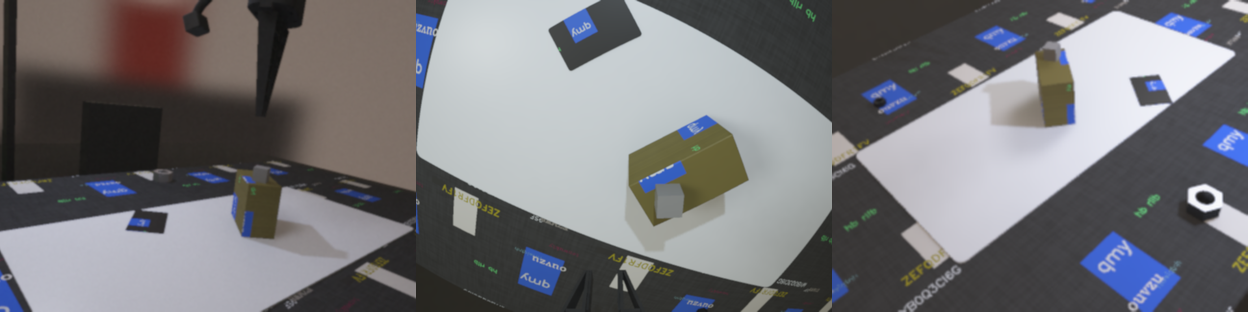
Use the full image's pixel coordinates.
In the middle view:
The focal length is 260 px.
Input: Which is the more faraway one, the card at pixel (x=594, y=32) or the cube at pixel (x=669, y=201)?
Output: the card
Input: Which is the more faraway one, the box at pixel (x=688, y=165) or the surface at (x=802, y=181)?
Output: the surface at (x=802, y=181)
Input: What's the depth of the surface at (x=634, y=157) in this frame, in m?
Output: 0.279 m
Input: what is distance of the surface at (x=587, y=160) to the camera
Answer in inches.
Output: 11.9 in
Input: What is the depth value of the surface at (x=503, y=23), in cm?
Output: 24.6 cm
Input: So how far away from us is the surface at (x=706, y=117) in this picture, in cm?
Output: 27.2 cm
